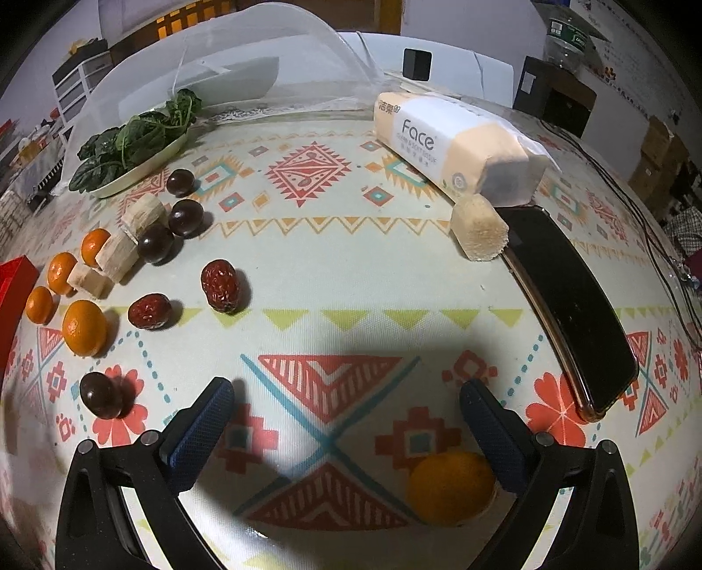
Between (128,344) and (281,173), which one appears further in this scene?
(281,173)

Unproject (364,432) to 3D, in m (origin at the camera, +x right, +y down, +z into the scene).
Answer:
(0.007, 0.054, 0.103)

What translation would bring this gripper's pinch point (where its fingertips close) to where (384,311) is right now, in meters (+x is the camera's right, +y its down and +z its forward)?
(0.018, -0.032, 0.005)

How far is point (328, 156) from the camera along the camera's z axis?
0.219m

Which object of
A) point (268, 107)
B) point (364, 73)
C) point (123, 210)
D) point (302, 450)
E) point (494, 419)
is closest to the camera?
point (494, 419)

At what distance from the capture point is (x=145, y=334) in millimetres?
125

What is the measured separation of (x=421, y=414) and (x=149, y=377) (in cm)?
13.9

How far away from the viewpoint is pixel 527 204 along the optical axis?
189mm

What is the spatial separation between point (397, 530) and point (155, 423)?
0.402 feet

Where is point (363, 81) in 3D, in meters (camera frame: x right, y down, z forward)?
(0.019, -0.260, 0.238)

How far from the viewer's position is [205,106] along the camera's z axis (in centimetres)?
25.0

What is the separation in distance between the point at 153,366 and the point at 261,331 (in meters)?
0.067

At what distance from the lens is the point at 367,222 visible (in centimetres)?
16.9

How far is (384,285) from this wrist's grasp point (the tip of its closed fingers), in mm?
51

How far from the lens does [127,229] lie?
135mm

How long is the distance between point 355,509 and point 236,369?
8.3 centimetres

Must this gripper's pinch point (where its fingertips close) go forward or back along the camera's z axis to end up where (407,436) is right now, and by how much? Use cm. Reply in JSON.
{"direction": "back", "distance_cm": 2.7}

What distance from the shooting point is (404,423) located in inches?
4.14

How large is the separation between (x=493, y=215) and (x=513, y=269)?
0.127 ft

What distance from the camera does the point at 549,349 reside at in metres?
0.120

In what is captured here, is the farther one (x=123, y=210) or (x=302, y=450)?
(x=123, y=210)

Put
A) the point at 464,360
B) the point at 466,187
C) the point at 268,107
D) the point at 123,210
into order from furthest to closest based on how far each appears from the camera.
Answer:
1. the point at 268,107
2. the point at 123,210
3. the point at 466,187
4. the point at 464,360

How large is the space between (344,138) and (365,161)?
0.187 feet

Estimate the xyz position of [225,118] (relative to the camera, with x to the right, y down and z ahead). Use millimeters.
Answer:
(-166, -253, 279)

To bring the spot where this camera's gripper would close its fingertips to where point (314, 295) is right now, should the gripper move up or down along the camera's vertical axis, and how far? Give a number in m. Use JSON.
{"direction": "up", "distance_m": 0.040}

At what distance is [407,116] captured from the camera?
0.172 metres

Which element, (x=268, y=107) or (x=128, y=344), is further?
(x=268, y=107)
